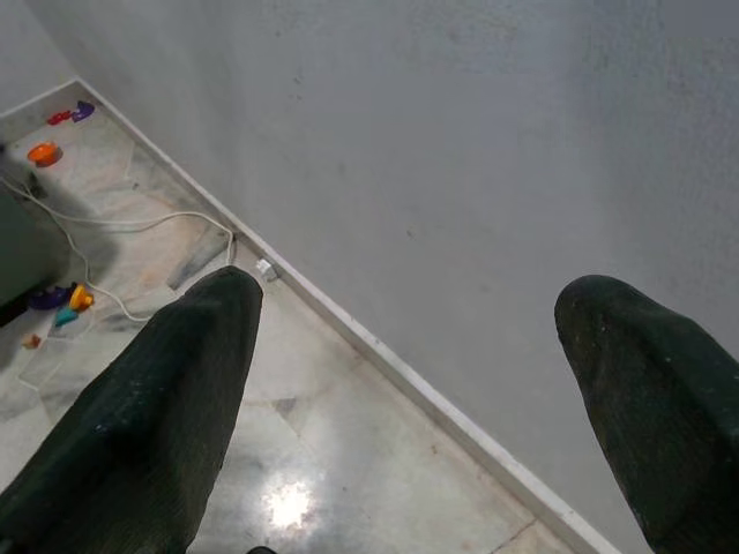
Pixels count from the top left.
Query: I need to know: is the surface at (420, 491) nearer the camera than the surface at (45, 339) is?
[a] No
[b] Yes
Result: [b]
Query: I need to know: is the surface at (201, 216) nearer the camera than the surface at (686, 17) is?
[a] No
[b] Yes
Result: [a]
Query: I need to know: is the surface at (387, 429) nearer the camera than the surface at (238, 23) is?
[a] No
[b] Yes
Result: [a]
Query: Can you measure the surface at (686, 17) to the surface at (238, 23)?
[a] 61.5 centimeters
[b] 23.1 centimeters
[c] 37.7 centimeters
[d] 100.2 centimeters
Result: [c]
Query: Guess how far the surface at (498, 85) is from the lens.
[a] 53.7 centimeters
[b] 11.6 centimeters
[c] 25.0 centimeters
Result: [c]
Query: Length of the straight line joining the surface at (45, 339) and the surface at (420, 491)?
[a] 148.7 centimeters
[b] 43.7 centimeters
[c] 274.5 centimeters
[d] 80.6 centimeters
Result: [d]
Query: Estimate the real-world distance between the surface at (387, 429) and the surface at (498, 85).
[a] 28.9 centimeters
[b] 42.0 centimeters
[c] 61.1 centimeters
[d] 88.9 centimeters
Result: [c]
